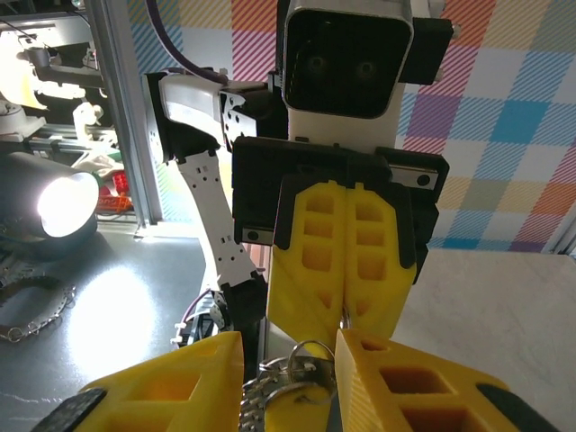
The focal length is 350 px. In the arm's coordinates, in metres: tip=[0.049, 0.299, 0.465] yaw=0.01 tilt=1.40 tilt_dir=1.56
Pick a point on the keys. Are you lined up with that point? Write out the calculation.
Keys: pixel (296, 409)
Where the gripper would land, going straight down: (279, 410)
Gap right in the picture ≈ 0.006 m
Gap up in the picture ≈ 0.001 m
Picture right, in the arm's axes = (cos(yaw), sin(yaw)) = (cos(0.01), sin(0.01)) = (1.000, 0.010)
Picture up, in the arm's axes = (-sin(yaw), cos(yaw)) = (-0.010, 1.000)
Move = gap right × picture right + gap up × picture up = 0.006 × (1.000, 0.010) + 0.001 × (-0.010, 1.000) = (0.006, 0.001) m
Goal = tip + move = (0.049, 0.299) + (0.006, 0.001) = (0.055, 0.300) m
Distance to move = √(0.006² + 0.001²) = 0.006 m
Lined up (within 0.02 m)? 0.006 < 0.02, so yes
